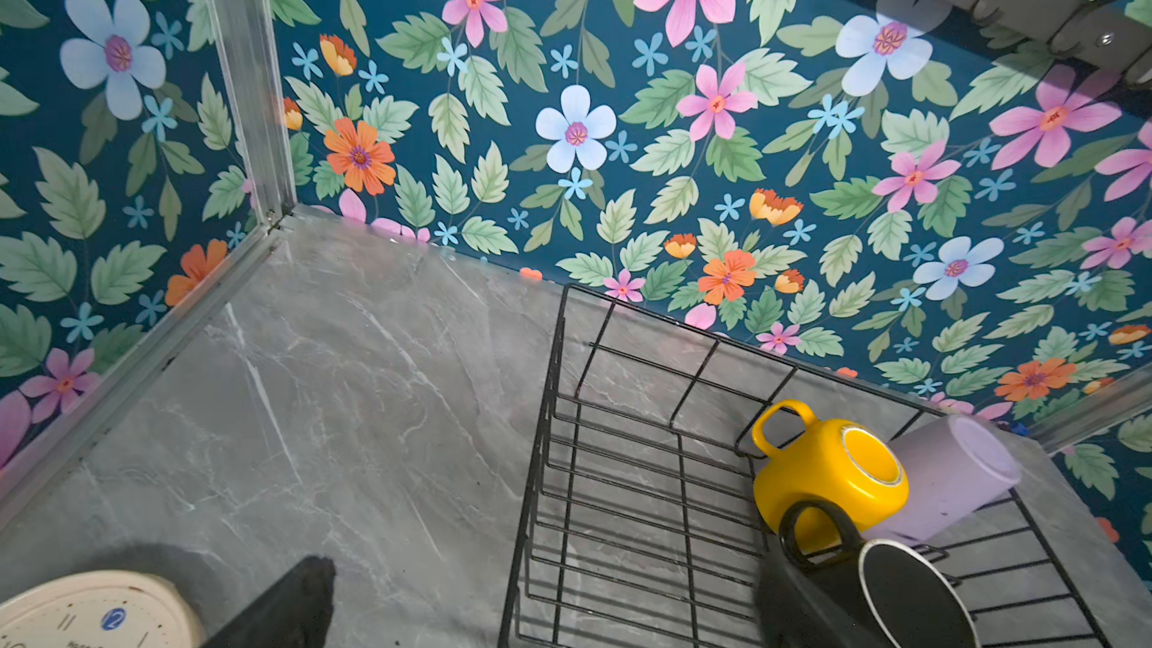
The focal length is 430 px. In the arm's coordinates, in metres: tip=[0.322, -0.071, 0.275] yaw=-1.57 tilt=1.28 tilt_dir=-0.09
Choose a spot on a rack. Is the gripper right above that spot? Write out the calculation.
Rack: at (644, 538)
Spot straight below the gripper: below the image
Offset right in the image ~ 0.169 m
Offset up in the image ~ 0.128 m
Image right, in the arm's axes = (cos(yaw), sin(yaw)) = (cos(-1.57), sin(-1.57)) = (0.001, -1.000)
Image up, in the arm's axes = (-sin(yaw), cos(yaw)) = (1.000, 0.001)
Move = offset right * image right + offset up * image up = 0.169 * (0.001, -1.000) + 0.128 * (1.000, 0.001) = (0.128, -0.169) m
Goal = tip + move = (0.322, -0.071) + (0.128, -0.169) = (0.450, -0.240) m
Distance to move = sqrt(0.128**2 + (-0.169)**2) = 0.212 m
Lined up (within 0.02 m)? 0.212 >= 0.02, so no
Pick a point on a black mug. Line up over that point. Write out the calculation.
Black mug: at (879, 578)
Spot straight below the gripper: below the image
Offset right in the image ~ 0.274 m
Offset up in the image ~ 0.066 m
Image right, in the arm's axes = (cos(yaw), sin(yaw)) = (cos(-1.57), sin(-1.57)) = (0.001, -1.000)
Image up, in the arm's axes = (-sin(yaw), cos(yaw)) = (1.000, 0.001)
Move = offset right * image right + offset up * image up = 0.274 * (0.001, -1.000) + 0.066 * (1.000, 0.001) = (0.066, -0.274) m
Goal = tip + move = (0.322, -0.071) + (0.066, -0.274) = (0.388, -0.345) m
Distance to move = sqrt(0.066**2 + (-0.274)**2) = 0.282 m
Already lined up (within 0.02 m)? 0.282 >= 0.02, so no
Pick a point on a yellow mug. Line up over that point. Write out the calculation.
Yellow mug: at (836, 463)
Spot straight below the gripper: below the image
Offset right in the image ~ 0.281 m
Offset up in the image ~ 0.144 m
Image right, in the arm's axes = (cos(yaw), sin(yaw)) = (cos(-1.57), sin(-1.57)) = (0.001, -1.000)
Image up, in the arm's axes = (-sin(yaw), cos(yaw)) = (1.000, 0.001)
Move = offset right * image right + offset up * image up = 0.281 * (0.001, -1.000) + 0.144 * (1.000, 0.001) = (0.144, -0.281) m
Goal = tip + move = (0.322, -0.071) + (0.144, -0.281) = (0.466, -0.352) m
Distance to move = sqrt(0.144**2 + (-0.281)**2) = 0.316 m
Already lined up (within 0.02 m)? 0.316 >= 0.02, so no
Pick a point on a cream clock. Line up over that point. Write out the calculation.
Cream clock: at (84, 639)
Spot straight below the gripper: below the image
Offset right in the image ~ -0.195 m
Offset up in the image ~ 0.032 m
Image right, in the arm's axes = (cos(yaw), sin(yaw)) = (cos(-1.57), sin(-1.57)) = (0.001, -1.000)
Image up, in the arm's axes = (-sin(yaw), cos(yaw)) = (1.000, 0.001)
Move = offset right * image right + offset up * image up = -0.195 * (0.001, -1.000) + 0.032 * (1.000, 0.001) = (0.032, 0.195) m
Goal = tip + move = (0.322, -0.071) + (0.032, 0.195) = (0.354, 0.124) m
Distance to move = sqrt(0.032**2 + 0.195**2) = 0.198 m
Already lined up (within 0.02 m)? 0.198 >= 0.02, so no
